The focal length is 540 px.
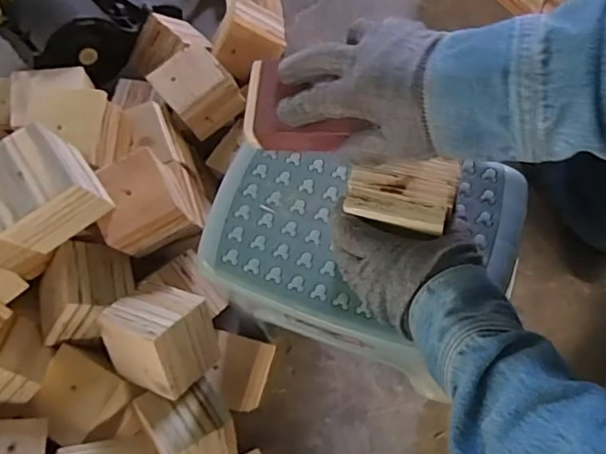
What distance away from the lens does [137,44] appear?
926mm

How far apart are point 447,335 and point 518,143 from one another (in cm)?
14.6

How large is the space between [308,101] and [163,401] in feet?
1.376

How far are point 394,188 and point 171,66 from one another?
0.505 metres

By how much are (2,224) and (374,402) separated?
0.512 metres

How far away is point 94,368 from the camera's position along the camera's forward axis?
72.5 cm

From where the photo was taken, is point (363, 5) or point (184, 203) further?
point (363, 5)

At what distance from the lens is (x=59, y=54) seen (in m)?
0.868

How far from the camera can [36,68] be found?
0.859 meters

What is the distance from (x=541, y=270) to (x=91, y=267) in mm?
623

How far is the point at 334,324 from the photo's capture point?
528 millimetres

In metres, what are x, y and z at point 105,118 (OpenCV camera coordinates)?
(-0.241, -0.137, 0.731)

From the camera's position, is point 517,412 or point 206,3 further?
point 206,3

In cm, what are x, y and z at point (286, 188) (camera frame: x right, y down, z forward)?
(-1.5, -4.1, 57.4)

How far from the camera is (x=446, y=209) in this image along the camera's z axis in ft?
1.443

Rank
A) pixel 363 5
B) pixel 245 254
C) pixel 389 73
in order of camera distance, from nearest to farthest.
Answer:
pixel 389 73 → pixel 245 254 → pixel 363 5

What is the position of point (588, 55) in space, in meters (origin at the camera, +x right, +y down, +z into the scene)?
(0.175, -0.106, 0.312)

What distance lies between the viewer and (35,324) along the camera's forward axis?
29.04 inches

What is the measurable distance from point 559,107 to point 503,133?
0.138 feet

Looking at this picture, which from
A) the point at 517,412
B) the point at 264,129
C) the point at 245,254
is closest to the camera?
the point at 517,412

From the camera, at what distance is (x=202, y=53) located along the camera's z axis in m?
0.830

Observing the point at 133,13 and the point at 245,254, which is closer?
the point at 245,254

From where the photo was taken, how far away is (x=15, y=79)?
84.9 cm
